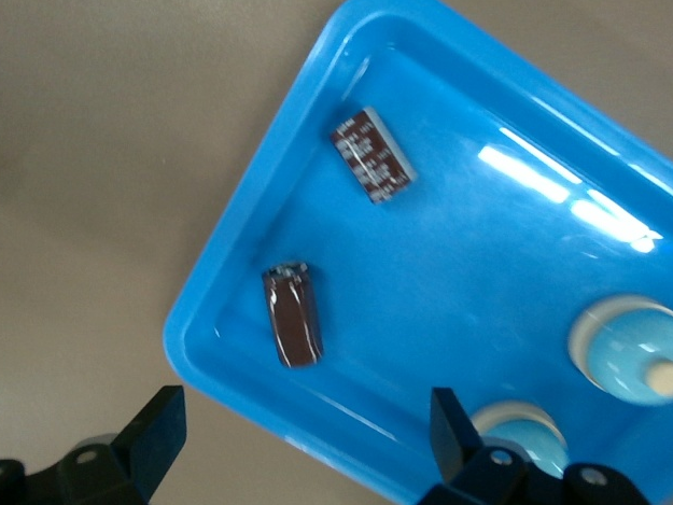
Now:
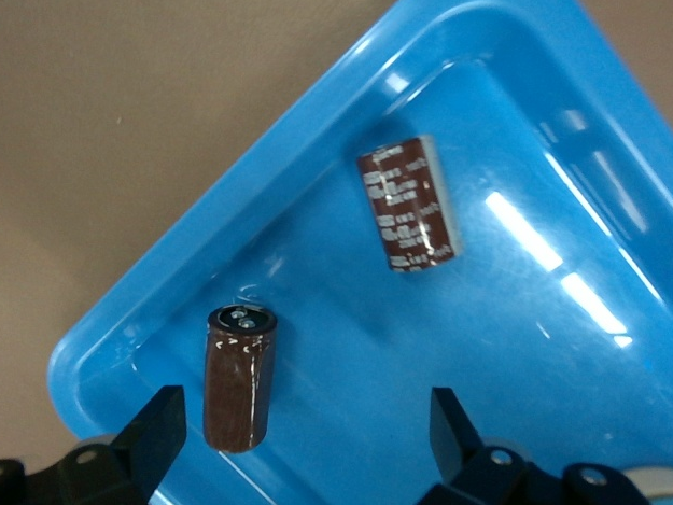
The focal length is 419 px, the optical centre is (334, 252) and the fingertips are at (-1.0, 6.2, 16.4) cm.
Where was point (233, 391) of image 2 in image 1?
[290, 320]
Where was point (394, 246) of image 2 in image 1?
[369, 186]
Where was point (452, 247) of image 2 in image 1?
[407, 174]
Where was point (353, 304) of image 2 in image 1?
[357, 238]
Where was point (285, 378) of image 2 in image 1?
[327, 311]
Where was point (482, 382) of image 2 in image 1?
[468, 269]
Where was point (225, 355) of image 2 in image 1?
[279, 296]
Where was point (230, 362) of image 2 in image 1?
[283, 300]
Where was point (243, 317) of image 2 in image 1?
[284, 269]
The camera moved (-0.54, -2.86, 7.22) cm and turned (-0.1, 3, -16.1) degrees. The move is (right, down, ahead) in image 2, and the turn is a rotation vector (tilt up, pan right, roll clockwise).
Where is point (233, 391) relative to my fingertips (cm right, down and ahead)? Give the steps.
Same point in image 1: (290, 320)
Lens distortion: small
Corrected for the turn = (290, 320) rotated by (0.1, -3, 16.1) degrees = (251, 302)
Disparity in y = 302 - 391 = -89 px
Pixels from centre = 302 - 252 = 50 px
Depth = (focal length · move down - pixels from centre · move ahead) / disparity = (419 · (-2.86) - 50 · 7.22) / (-89) = (-1198.34 - 361) / (-89) = -1559.34 / (-89) = 17.5 cm
Right of the camera = (x - centre x) · depth / focal length = (233 - 334) · 17.5 / 419 = -4.2 cm
Down from the camera = (y - centre y) · depth / focal length = (391 - 252) · 17.5 / 419 = 5.8 cm
Offset = (right, down, depth) - fingertips = (-4.2, 5.8, 17.5) - (-1.0, 6.2, 16.4) = (-3.2, -0.4, 1.1) cm
If I closed now, would that point be between the fingertips? maybe
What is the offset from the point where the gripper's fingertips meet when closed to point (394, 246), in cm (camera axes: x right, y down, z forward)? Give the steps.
Same point in image 1: (369, 186)
Lens distortion: small
Corrected for the turn = (369, 186) rotated by (0.1, -3, 16.1) degrees = (364, 195)
Disparity in y = 195 - 246 = -51 px
Pixels from centre = 195 - 252 = -57 px
Depth = (focal length · move down - pixels from centre · move ahead) / disparity = (419 · (-2.86) - (-57) · 7.22) / (-51) = (-1198.34 - (-411.54)) / (-51) = -786.8 / (-51) = 15.4 cm
Right of the camera = (x - centre x) · depth / focal length = (394 - 334) · 15.4 / 419 = 2.2 cm
Down from the camera = (y - centre y) · depth / focal length = (246 - 252) · 15.4 / 419 = -0.2 cm
Offset = (right, down, depth) - fingertips = (2.2, -0.2, 15.4) - (-1.0, 6.2, 16.4) = (3.2, -6.4, -1.0) cm
If I closed now, would that point be between the fingertips? no
